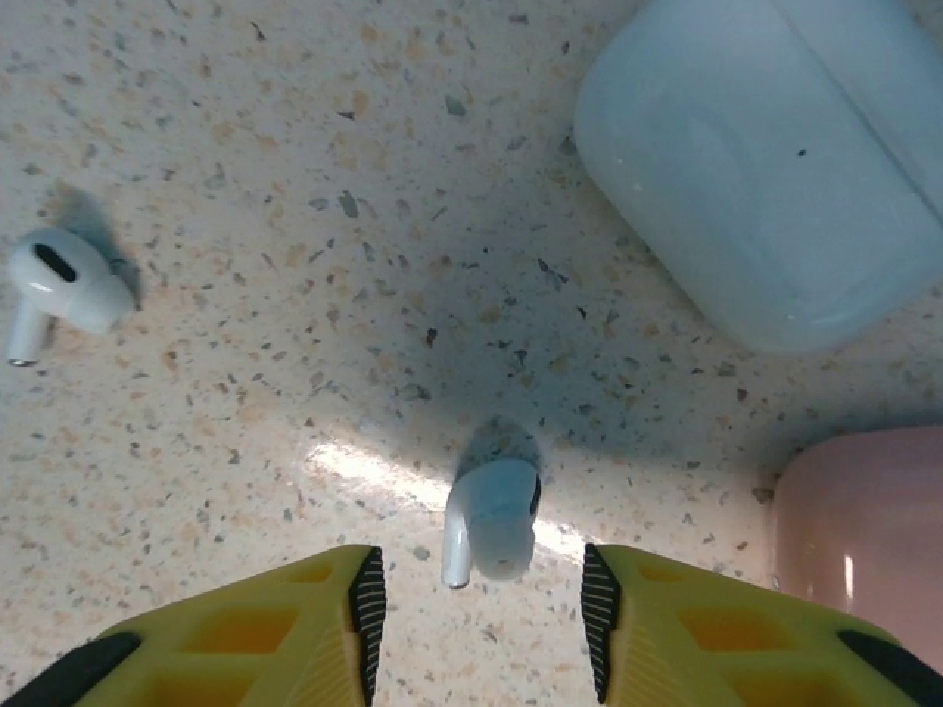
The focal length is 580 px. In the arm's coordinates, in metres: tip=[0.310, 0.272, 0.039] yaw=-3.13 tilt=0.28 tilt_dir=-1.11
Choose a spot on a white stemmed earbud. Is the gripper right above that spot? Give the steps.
White stemmed earbud: at (492, 501)
Spot straight below the gripper: (489, 540)
Error right in the image ≈ 0.000 m
Error up in the image ≈ 0.005 m
Image right, in the arm's axes = (cos(yaw), sin(yaw)) = (cos(-3.13), sin(-3.13)) = (-1.000, -0.012)
Image up, in the arm's axes = (-sin(yaw), cos(yaw)) = (0.012, -1.000)
Move = error right × image right + error up × image up = 0.000 × (-1.000, -0.012) + 0.005 × (0.012, -1.000) = (0.000, -0.005) m
New position = tip + move = (0.310, 0.272) + (0.000, -0.005) = (0.310, 0.267) m
Distance to move = √(0.000² + (-0.005)²) = 0.005 m
Lined up (within 0.02 m)? 0.005 < 0.02, so yes
